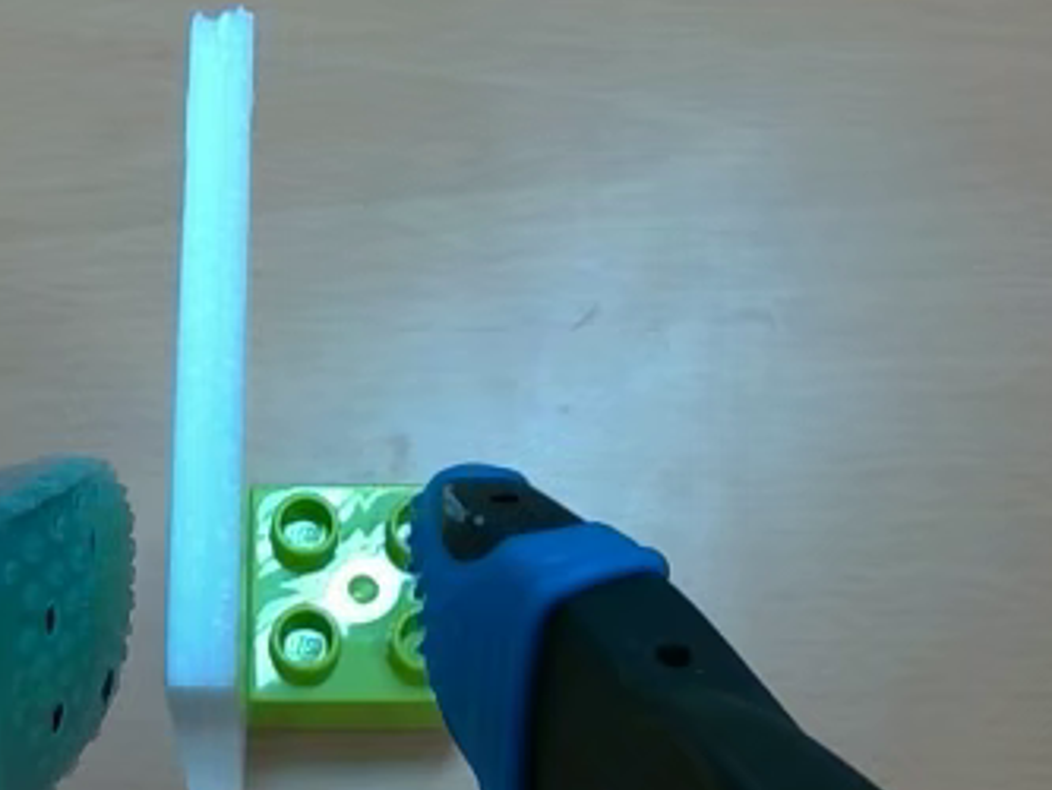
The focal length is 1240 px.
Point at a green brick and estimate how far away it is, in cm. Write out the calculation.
Location: (336, 627)
Edge pixels: (341, 488), (341, 728)
Span in pixels = 728 - 488 = 240 px
Actual span ≈ 3.4 cm
Distance from the camera = focal length × actual span / span in pixels = 1240 × 3.4 / 240 = 17.6 cm
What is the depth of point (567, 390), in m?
0.207
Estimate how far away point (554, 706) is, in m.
0.100
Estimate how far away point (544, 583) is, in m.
0.098
